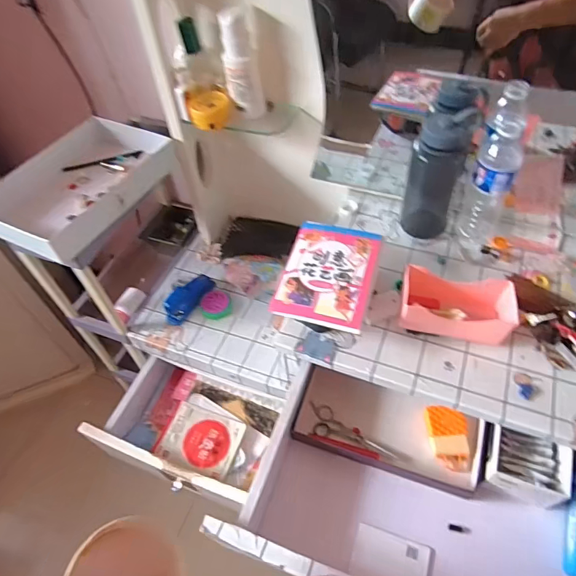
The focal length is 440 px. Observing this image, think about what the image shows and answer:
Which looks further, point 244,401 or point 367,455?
point 244,401

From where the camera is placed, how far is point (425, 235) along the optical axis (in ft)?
2.647

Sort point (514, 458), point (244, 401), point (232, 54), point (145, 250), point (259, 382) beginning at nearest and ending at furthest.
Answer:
point (514, 458) → point (232, 54) → point (259, 382) → point (244, 401) → point (145, 250)

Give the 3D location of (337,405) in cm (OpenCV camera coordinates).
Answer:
(8.4, 19.7, 74.3)

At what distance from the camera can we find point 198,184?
95.4cm

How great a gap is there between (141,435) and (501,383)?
736mm

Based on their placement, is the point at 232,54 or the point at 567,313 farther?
the point at 232,54

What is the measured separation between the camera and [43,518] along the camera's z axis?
5.186 ft

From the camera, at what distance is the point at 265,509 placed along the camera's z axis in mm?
674

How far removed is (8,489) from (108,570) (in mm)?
1425

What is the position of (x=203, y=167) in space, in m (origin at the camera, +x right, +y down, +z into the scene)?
(-0.186, -0.265, 0.979)

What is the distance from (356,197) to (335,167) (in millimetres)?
469

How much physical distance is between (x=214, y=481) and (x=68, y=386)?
1014 mm

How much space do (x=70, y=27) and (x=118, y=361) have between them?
30.43 inches

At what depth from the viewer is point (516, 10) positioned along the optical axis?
1195 mm

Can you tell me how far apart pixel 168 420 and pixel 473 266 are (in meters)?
0.690

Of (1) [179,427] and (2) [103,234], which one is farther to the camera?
(1) [179,427]

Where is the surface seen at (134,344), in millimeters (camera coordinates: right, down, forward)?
(-325, 120, 950)

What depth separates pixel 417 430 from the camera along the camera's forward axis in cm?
71.3

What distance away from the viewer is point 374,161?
97.9 cm

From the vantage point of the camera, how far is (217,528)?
0.561 metres

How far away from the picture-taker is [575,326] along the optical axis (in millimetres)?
628

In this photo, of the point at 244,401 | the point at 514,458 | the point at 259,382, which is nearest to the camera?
the point at 514,458
